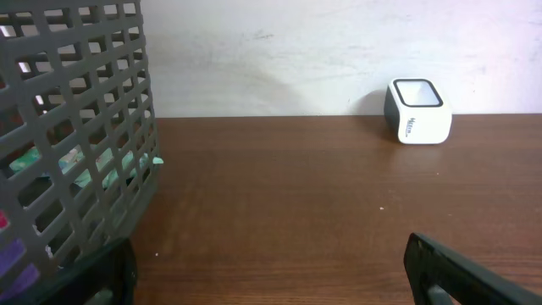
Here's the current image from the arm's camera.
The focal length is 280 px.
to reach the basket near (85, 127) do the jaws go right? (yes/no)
No.
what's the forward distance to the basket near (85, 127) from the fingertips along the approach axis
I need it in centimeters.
13.4
